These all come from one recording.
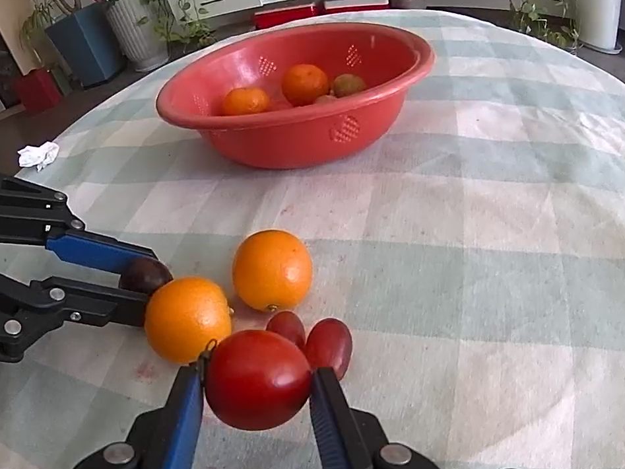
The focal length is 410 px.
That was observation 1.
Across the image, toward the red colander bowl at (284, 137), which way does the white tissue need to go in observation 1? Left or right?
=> Right.
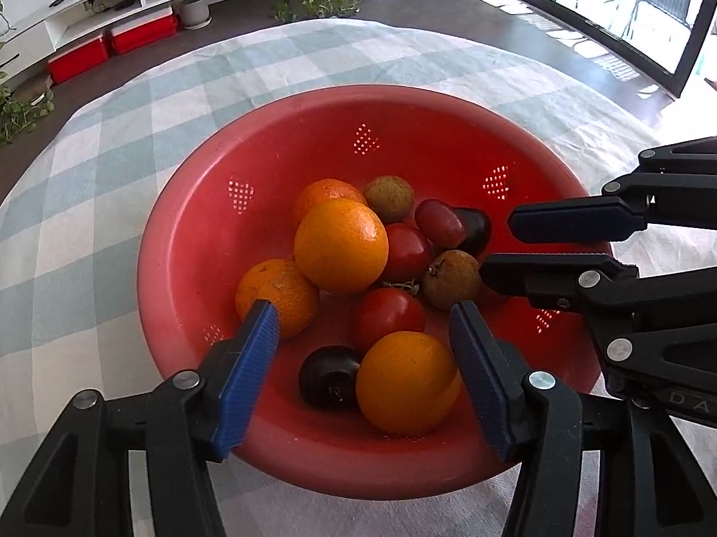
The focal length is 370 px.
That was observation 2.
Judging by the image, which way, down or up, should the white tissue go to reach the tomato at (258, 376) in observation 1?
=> Down.
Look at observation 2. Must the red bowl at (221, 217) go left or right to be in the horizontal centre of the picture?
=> Right.
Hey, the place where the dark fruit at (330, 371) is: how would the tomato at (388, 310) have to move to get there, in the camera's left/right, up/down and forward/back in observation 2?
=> 2.3 cm to the left, 2.1 cm down, 1.4 cm back.
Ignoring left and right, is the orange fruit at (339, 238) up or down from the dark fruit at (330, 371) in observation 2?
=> Up.
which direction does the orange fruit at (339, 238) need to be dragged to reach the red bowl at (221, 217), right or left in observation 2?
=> Left.
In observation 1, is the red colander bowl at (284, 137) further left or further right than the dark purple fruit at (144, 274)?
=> Right.
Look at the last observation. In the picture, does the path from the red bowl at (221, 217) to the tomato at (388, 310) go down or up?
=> Down.
